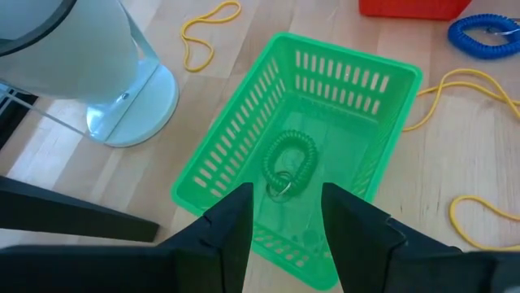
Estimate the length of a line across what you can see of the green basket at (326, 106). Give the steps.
Actual span ≈ 11.2 cm
Edge pixels: (219, 114), (379, 183)
Span in pixels = sqrt((379 - 219)^2 + (183 - 114)^2) = 174 px
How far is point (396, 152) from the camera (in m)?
0.210
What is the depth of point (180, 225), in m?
0.219
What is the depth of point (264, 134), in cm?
23.4
